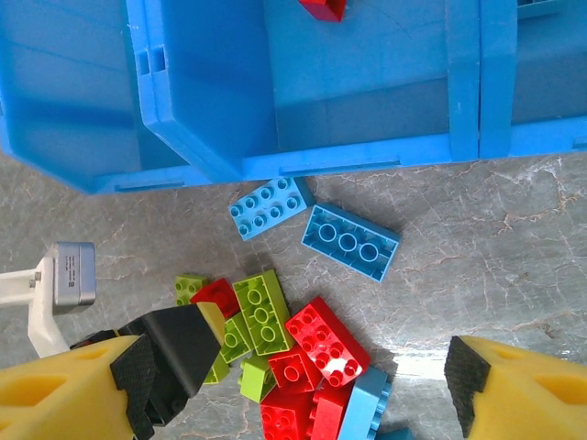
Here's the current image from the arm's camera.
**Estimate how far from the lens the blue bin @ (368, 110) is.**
0.250 metres

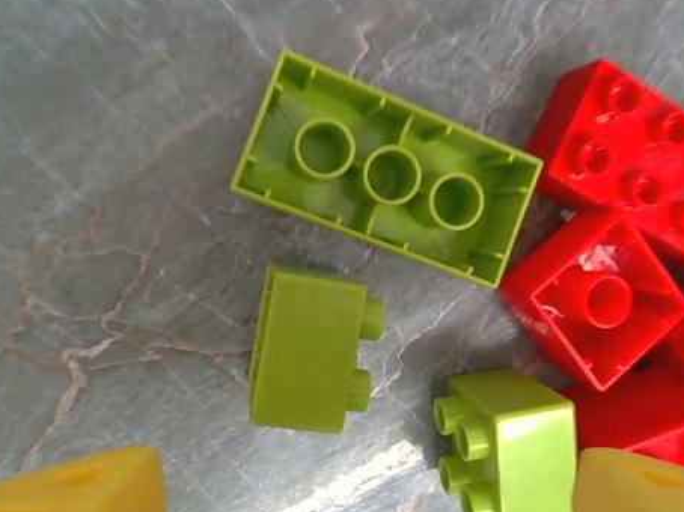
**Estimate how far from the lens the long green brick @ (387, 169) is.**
0.138 metres

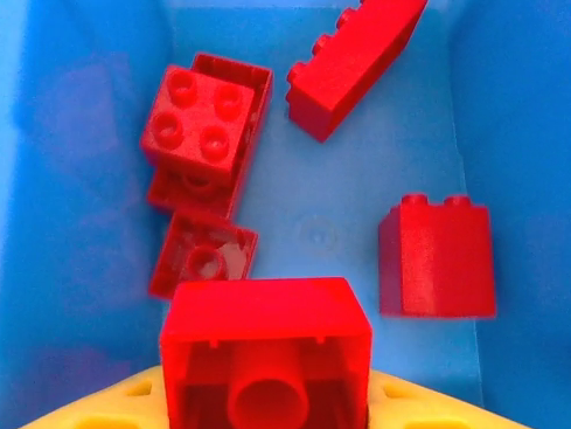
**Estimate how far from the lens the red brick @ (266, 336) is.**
0.071 metres

